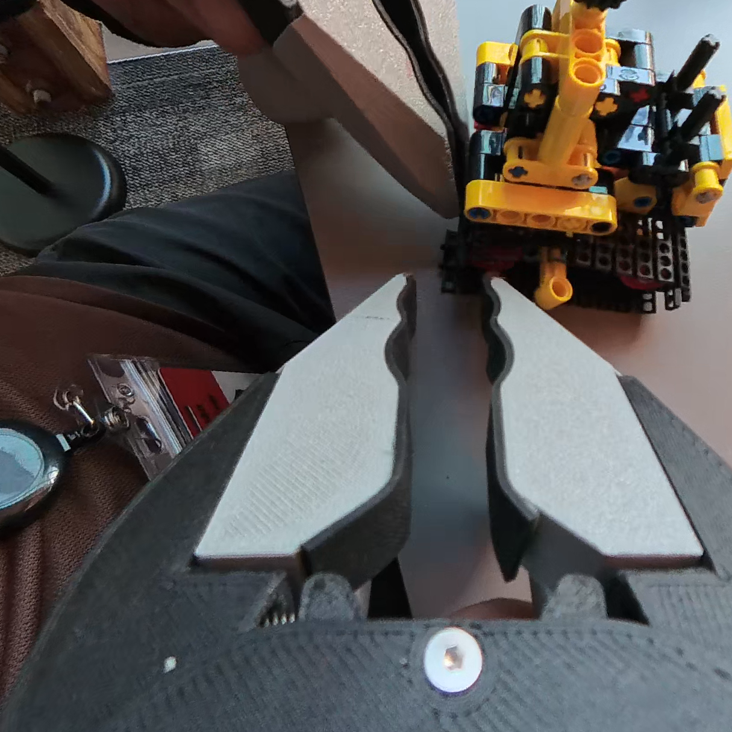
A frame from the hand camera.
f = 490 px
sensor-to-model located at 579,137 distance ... 107 mm
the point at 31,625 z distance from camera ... 154 mm
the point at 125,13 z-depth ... 159 mm
